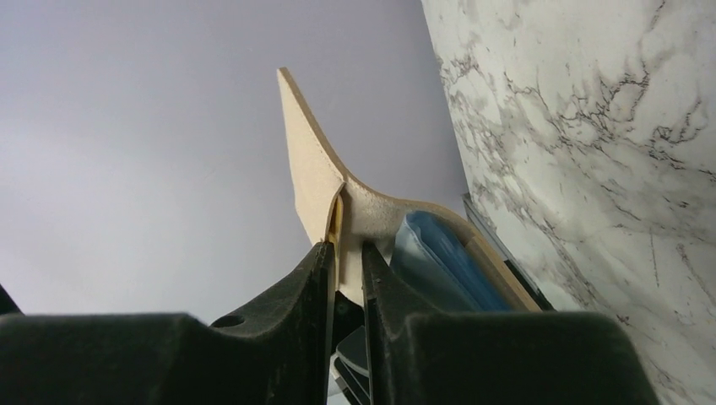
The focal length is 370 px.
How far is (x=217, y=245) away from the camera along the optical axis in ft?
2.20

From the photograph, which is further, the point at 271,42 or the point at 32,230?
the point at 32,230

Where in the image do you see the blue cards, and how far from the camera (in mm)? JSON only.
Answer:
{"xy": [436, 261], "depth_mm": 112}

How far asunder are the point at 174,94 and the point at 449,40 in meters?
0.43

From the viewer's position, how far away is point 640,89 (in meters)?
0.14

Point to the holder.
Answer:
(317,169)

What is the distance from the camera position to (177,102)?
57.9cm

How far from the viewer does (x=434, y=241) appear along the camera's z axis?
113mm

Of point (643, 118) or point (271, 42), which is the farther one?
point (271, 42)

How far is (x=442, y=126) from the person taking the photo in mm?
596

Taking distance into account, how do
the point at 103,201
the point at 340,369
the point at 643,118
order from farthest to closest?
the point at 103,201 → the point at 340,369 → the point at 643,118

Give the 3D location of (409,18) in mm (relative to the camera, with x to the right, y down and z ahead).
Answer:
(73, -274, 537)

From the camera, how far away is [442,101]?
580 mm

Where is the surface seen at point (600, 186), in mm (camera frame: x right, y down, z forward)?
(131, -10, 197)

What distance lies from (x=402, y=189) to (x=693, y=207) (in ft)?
1.64

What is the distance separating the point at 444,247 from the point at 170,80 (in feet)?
1.96

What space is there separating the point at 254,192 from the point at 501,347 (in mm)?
635

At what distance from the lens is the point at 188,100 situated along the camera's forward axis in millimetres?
579

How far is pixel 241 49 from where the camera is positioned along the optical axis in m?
0.55
